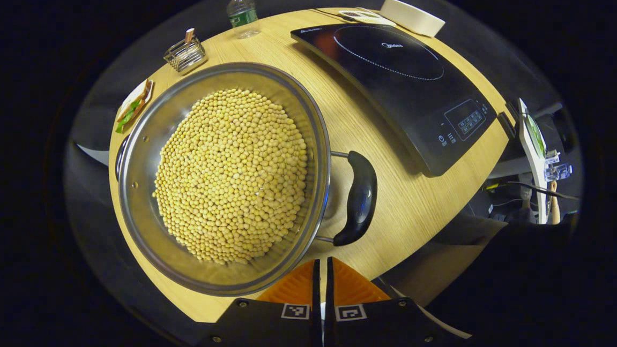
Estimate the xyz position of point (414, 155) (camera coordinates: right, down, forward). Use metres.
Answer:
(0.105, -0.023, 0.148)

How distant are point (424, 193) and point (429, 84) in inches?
6.69

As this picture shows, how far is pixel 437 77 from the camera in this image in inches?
6.31

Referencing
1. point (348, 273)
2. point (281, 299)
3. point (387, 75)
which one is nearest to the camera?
point (281, 299)

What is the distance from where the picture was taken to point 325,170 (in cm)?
11.7

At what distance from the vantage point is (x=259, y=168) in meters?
0.181

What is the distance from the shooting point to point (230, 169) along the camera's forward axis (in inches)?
7.14

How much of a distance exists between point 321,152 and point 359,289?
4.28 inches

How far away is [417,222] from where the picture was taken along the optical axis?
17.3 cm

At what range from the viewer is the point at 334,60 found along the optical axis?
0.555 ft

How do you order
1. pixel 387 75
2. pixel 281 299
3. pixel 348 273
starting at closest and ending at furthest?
pixel 281 299 → pixel 348 273 → pixel 387 75

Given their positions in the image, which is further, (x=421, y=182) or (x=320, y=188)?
(x=421, y=182)

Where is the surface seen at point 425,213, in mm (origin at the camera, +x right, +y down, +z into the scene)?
(148, 56, 174)

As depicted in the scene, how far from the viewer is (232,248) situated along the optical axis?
16.5 centimetres

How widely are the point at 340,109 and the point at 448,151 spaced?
143mm

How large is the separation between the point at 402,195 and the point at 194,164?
0.261 meters

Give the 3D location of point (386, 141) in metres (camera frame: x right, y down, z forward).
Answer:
(0.095, -0.047, 0.192)

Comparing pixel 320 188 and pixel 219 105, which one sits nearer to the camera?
pixel 320 188

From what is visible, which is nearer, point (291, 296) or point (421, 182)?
point (291, 296)

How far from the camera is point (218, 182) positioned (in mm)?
180

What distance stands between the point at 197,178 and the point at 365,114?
0.229 metres

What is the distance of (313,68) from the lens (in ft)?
0.721

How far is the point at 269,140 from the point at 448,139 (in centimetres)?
20.3
